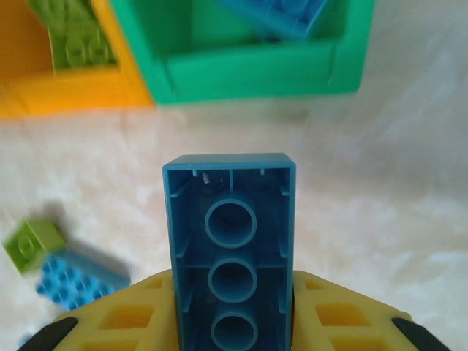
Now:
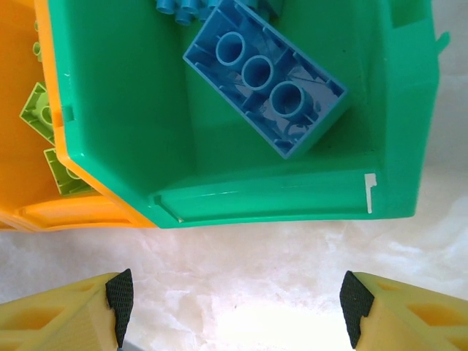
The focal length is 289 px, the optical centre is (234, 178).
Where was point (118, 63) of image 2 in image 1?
out of view
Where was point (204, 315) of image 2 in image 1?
hidden
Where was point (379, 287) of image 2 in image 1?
on the gripper
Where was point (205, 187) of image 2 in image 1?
[208, 57]
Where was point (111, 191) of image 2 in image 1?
[127, 46]
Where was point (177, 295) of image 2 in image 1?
[147, 192]
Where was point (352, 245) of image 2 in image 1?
[309, 139]
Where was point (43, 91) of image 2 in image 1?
out of view
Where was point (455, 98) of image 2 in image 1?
[389, 35]
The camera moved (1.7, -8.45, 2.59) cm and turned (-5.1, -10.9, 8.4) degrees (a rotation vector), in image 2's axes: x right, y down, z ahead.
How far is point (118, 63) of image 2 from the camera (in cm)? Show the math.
Same point in image 1: out of view, so can't triangulate
Depth ≈ 12.8 cm
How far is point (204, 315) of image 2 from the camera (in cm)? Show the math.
Same point in image 1: hidden, so can't triangulate
Depth ≈ 19.0 cm
